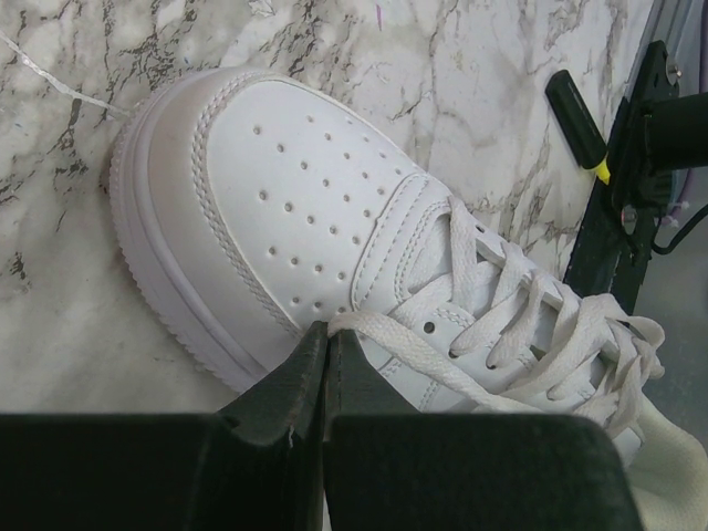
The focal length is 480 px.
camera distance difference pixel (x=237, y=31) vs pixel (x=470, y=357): 3 centimeters.
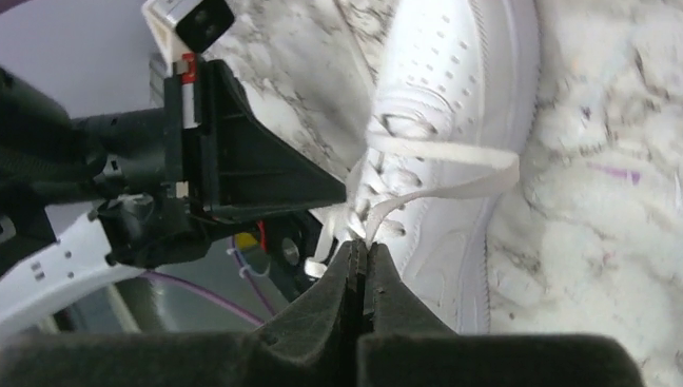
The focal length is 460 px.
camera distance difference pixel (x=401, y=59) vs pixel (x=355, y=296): 14 centimeters.
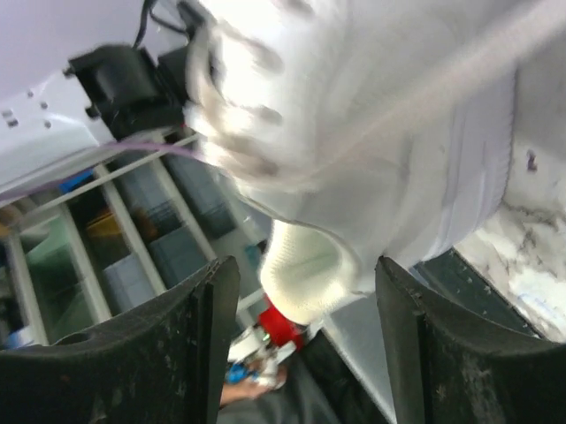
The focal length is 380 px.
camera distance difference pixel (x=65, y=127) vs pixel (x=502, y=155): 22 centimeters.
